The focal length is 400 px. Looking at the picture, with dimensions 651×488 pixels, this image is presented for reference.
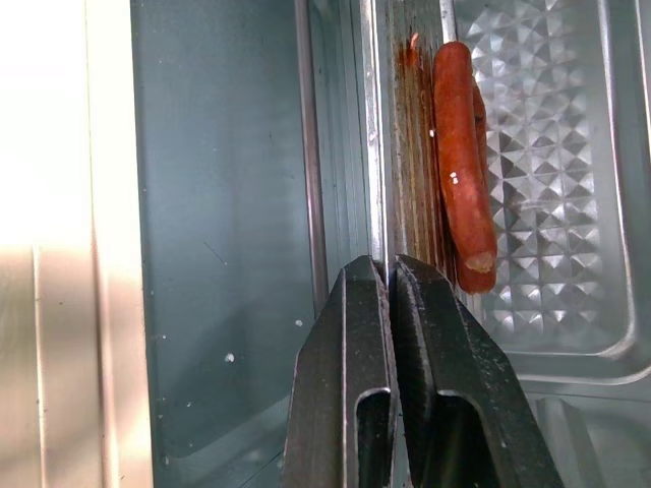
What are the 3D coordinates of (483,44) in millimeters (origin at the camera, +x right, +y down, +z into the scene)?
(89, -109, 216)

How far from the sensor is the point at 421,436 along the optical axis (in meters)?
0.06

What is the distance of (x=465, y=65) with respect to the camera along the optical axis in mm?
150

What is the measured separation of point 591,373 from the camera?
189mm

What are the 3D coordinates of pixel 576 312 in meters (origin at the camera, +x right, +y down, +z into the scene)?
(0.127, 0.034, 0.197)

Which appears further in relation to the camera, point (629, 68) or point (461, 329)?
point (629, 68)

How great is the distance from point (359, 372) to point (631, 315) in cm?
18.7

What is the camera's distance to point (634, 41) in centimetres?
17.8

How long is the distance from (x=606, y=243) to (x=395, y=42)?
150 millimetres

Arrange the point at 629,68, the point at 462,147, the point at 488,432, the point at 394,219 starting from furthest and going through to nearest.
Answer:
the point at 629,68
the point at 462,147
the point at 394,219
the point at 488,432

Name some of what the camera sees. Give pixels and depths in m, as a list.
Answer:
- reddish-brown sausage (464,162): 0.119 m

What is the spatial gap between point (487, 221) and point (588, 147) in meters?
0.10

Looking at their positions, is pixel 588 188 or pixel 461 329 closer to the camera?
pixel 461 329

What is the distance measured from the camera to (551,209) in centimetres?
20.3

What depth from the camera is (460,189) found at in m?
0.12

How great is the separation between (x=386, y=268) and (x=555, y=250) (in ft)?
0.54

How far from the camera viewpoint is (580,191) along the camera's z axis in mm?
197

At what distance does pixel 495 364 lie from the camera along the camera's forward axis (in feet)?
0.21
